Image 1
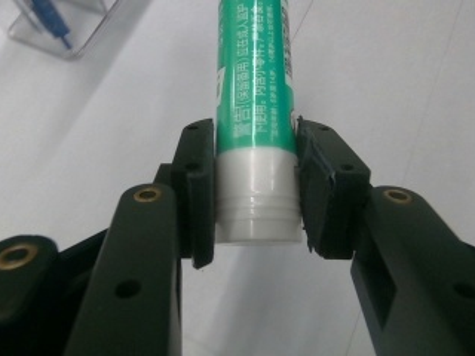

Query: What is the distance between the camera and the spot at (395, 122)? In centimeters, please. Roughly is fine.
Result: Approximately 19 centimeters
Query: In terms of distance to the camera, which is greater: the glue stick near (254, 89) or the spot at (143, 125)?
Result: The spot at (143, 125)
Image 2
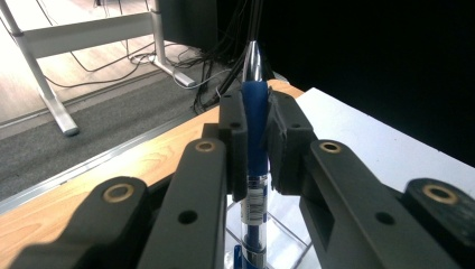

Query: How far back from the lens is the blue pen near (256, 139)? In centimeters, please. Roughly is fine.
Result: Approximately 10 centimeters
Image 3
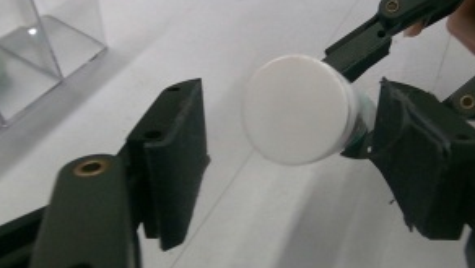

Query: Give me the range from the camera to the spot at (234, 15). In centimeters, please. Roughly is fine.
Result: Approximately 30 centimeters
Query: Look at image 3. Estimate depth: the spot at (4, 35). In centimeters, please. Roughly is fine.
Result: Approximately 18 centimeters
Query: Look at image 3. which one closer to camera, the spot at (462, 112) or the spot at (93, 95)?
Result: The spot at (462, 112)
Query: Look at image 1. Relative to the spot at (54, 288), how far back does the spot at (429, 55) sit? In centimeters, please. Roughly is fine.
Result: Approximately 14 centimeters
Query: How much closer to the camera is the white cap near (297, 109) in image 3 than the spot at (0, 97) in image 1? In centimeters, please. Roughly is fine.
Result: 11 centimeters
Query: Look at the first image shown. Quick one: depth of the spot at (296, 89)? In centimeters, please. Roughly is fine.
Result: Approximately 20 centimeters
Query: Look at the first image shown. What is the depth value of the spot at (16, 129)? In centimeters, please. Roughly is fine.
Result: Approximately 19 centimeters
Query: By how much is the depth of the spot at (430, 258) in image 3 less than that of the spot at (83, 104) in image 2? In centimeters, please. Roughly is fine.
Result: 128 centimeters
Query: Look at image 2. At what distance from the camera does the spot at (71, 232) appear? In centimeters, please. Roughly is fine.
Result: Approximately 5 centimeters
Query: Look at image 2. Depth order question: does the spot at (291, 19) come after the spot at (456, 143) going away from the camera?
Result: Yes
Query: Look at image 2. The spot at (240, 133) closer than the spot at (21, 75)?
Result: Yes
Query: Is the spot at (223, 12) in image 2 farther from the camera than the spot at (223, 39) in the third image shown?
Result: Yes
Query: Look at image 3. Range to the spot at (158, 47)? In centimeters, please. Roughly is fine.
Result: Approximately 26 centimeters
